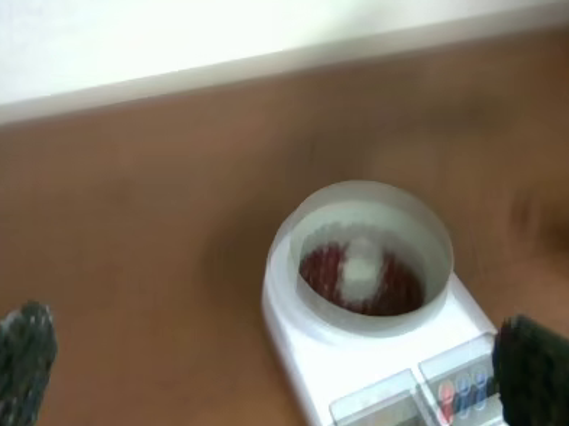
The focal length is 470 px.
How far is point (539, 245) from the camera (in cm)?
45.8
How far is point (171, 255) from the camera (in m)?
0.435
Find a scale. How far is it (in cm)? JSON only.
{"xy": [390, 373], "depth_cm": 33.9}
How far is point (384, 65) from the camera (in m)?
0.687
